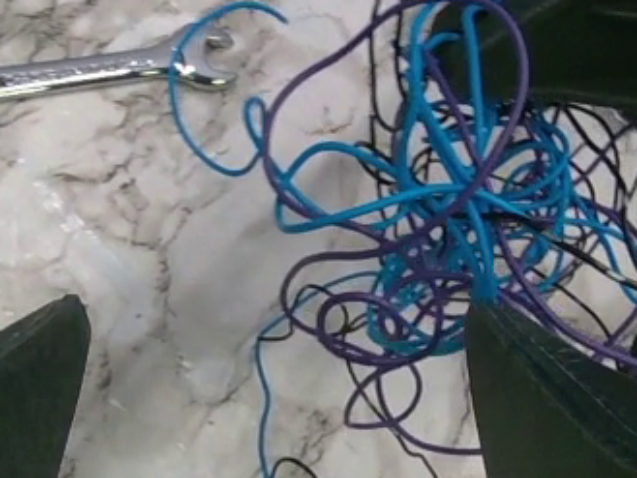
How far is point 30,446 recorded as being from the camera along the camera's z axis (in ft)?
0.380

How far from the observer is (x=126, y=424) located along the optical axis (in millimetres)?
250

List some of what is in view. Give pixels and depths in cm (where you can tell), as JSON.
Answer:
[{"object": "silver wrench", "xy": [35, 82], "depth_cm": 26.7}, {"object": "cables", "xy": [444, 209]}]

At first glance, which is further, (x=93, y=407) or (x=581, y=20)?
(x=93, y=407)

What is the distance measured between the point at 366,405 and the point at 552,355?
19.6 cm

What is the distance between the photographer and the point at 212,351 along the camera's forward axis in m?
0.274

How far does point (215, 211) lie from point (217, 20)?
88mm

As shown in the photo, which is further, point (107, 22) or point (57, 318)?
point (107, 22)

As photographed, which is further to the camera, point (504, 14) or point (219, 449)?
point (219, 449)

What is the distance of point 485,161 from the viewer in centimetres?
17.3

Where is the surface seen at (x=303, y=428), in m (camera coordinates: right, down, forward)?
(-0.006, 0.071, 0.283)

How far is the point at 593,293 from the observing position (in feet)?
1.306

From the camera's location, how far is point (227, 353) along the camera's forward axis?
0.910 ft

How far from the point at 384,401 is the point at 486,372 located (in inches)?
6.78

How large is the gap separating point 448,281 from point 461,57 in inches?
2.09

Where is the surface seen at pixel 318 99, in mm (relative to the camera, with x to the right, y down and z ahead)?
(0, -63, 340)

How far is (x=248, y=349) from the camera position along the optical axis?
28.2 centimetres

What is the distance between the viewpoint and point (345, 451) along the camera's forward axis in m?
0.290
